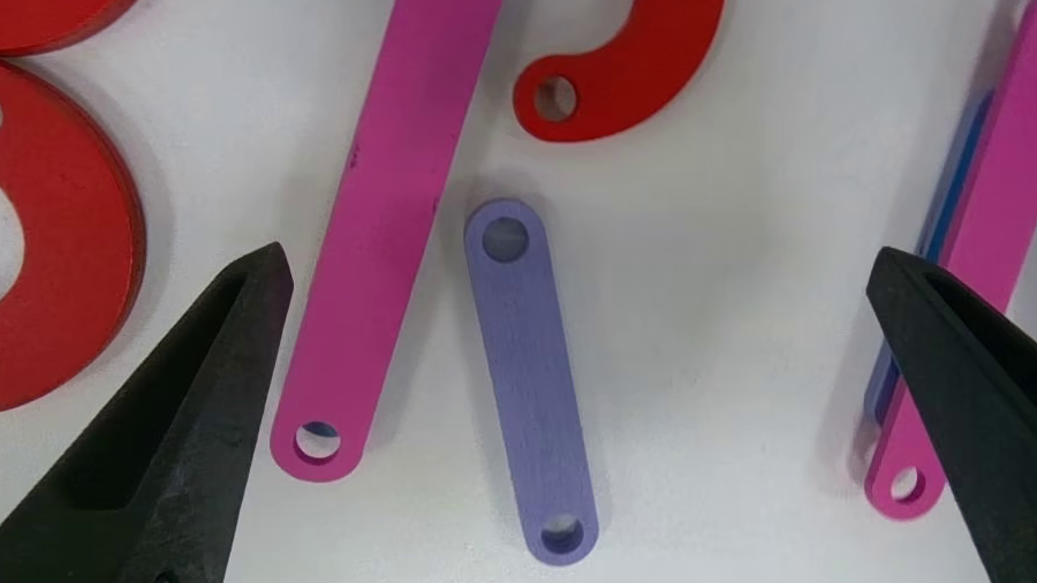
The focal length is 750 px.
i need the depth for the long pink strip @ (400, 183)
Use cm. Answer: Its depth is about 15.3 centimeters.
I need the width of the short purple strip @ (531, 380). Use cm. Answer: Around 1.8 centimeters, I'd say.
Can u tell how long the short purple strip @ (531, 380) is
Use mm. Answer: Maybe 87 millimeters.
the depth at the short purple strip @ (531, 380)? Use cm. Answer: Close to 16.7 centimeters.
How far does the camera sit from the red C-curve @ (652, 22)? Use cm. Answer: 15.6 centimeters.
